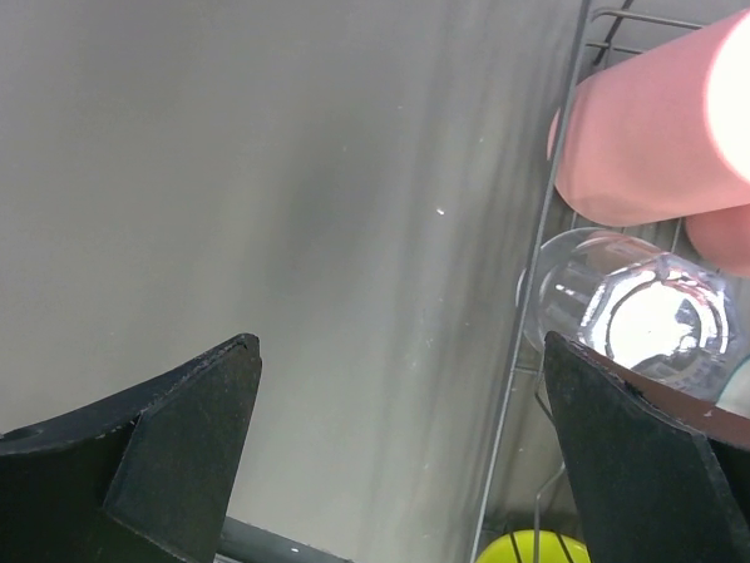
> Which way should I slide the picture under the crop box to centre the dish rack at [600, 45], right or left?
left
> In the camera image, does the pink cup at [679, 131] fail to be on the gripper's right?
no
